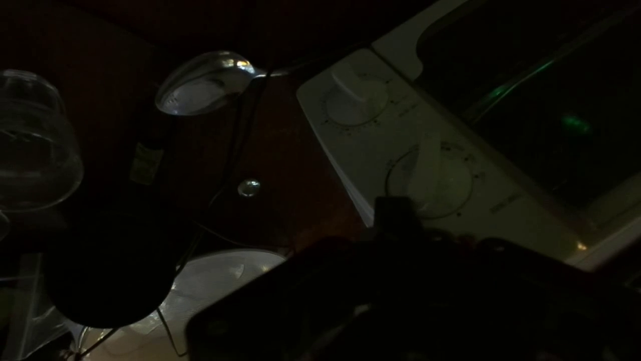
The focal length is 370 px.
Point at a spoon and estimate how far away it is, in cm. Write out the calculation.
Pixel: (212, 78)
Edge pixels: (158, 109), (247, 60)
Size in pixels = √((247 − 158)² + (109 − 60)²) = 102 px
Actual size ≈ 6.1 cm
Distance = focal length × actual size ÷ size in pixels = 370 × 6.1 ÷ 102 = 22.1 cm
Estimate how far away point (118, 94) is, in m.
0.226
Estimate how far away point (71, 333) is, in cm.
31.4
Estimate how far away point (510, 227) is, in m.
0.162
